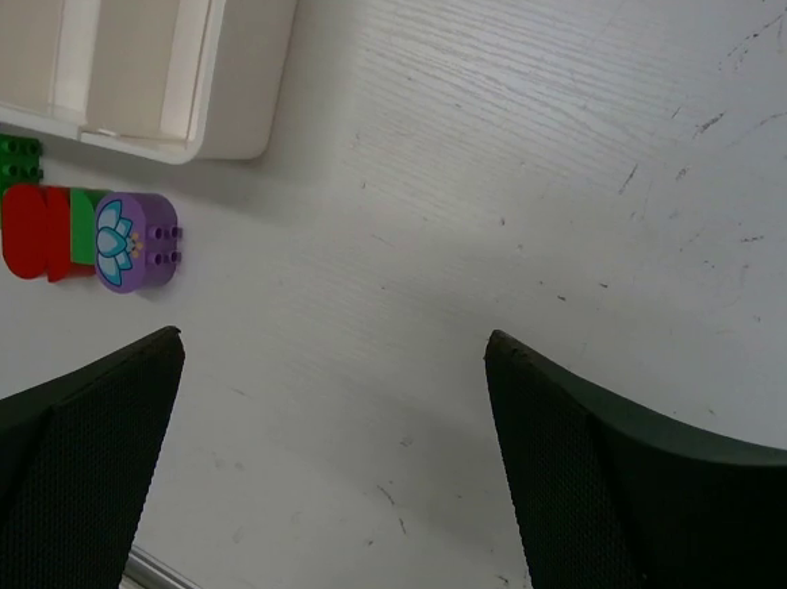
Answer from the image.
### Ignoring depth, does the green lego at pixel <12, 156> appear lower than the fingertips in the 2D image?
no

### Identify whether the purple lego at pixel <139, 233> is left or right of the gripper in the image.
left

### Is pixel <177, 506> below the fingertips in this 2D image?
yes

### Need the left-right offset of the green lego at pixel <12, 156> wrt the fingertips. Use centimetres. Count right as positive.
-22.6

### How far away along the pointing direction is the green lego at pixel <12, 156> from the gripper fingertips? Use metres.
0.207

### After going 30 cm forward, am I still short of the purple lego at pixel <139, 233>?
no

